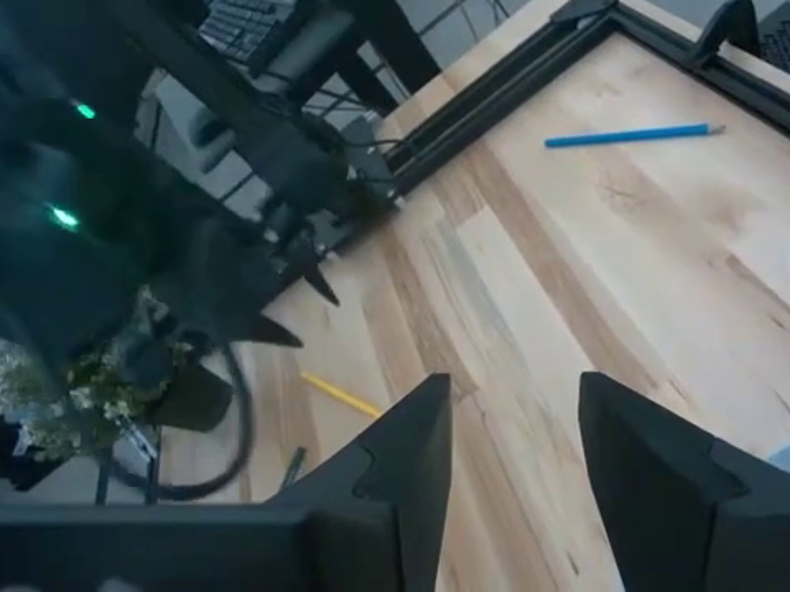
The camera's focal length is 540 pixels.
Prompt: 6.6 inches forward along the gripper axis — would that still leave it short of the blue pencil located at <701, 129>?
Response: Yep.

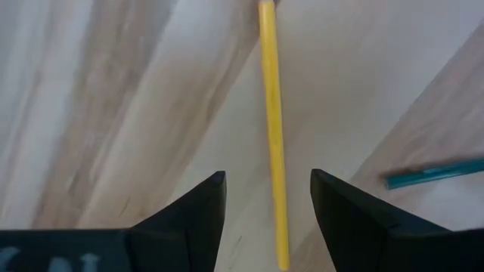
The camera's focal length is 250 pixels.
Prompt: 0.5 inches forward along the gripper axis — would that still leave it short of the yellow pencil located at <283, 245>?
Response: Yep.

